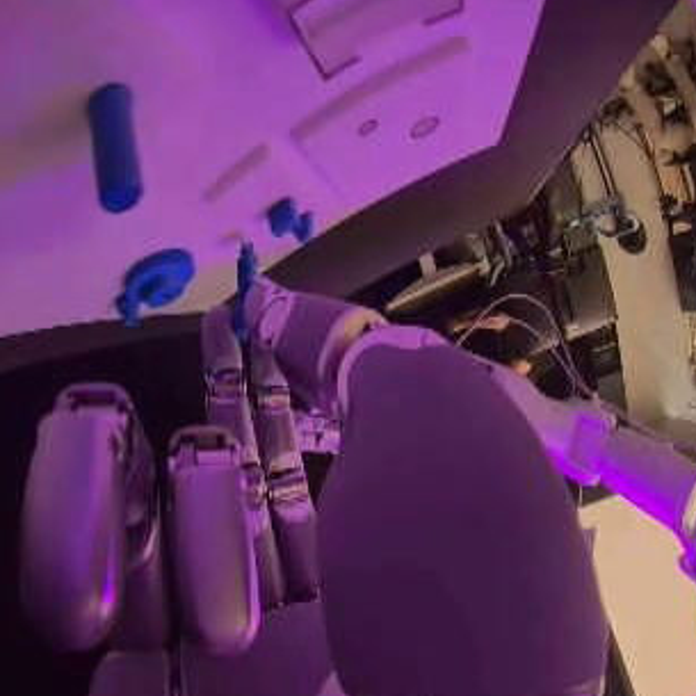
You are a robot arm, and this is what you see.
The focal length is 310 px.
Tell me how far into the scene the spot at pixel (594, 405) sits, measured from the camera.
In camera coordinates, the spot at pixel (594, 405) has a depth of 15.3 inches.

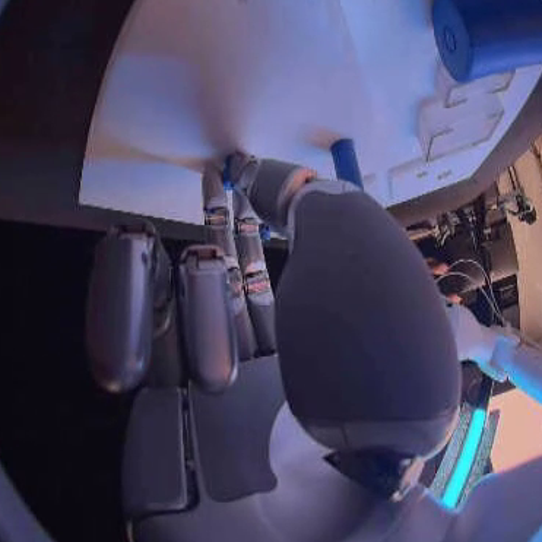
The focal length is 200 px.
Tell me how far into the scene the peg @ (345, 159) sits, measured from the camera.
In camera coordinates, the peg @ (345, 159) has a depth of 4.4 inches.

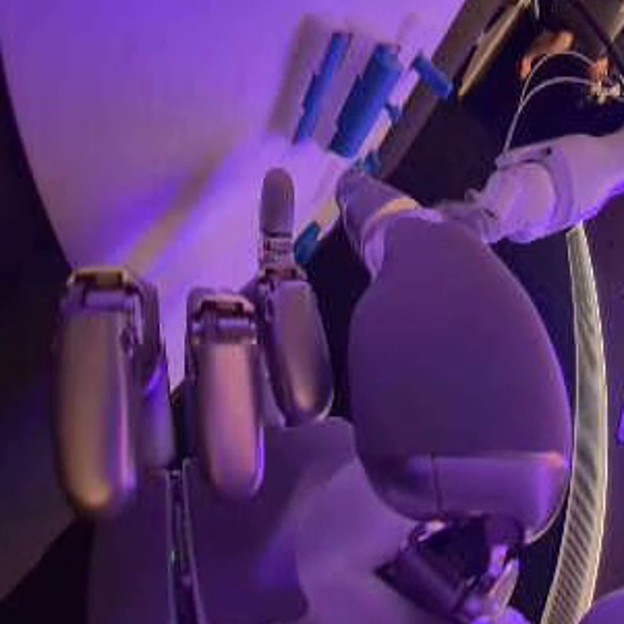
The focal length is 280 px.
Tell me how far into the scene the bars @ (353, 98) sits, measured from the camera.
In camera coordinates, the bars @ (353, 98) has a depth of 5.6 inches.

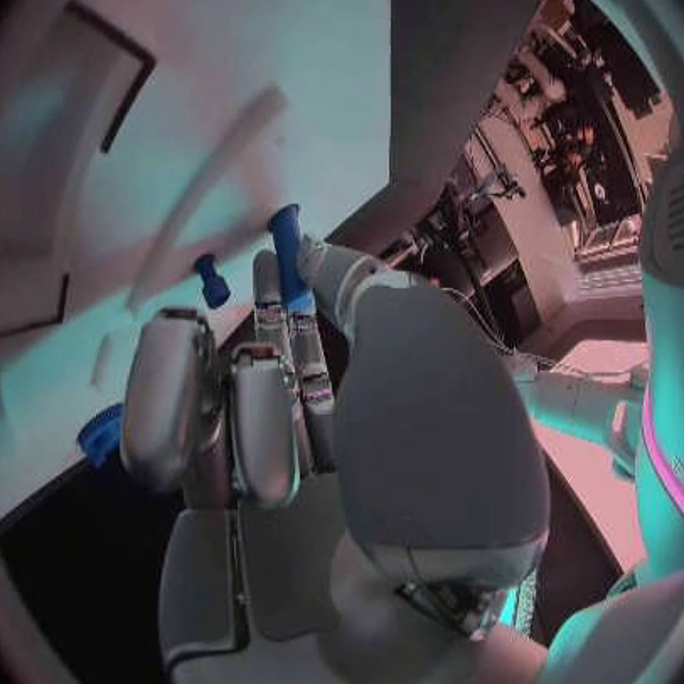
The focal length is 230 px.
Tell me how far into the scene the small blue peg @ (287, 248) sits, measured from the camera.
In camera coordinates, the small blue peg @ (287, 248) has a depth of 5.0 inches.

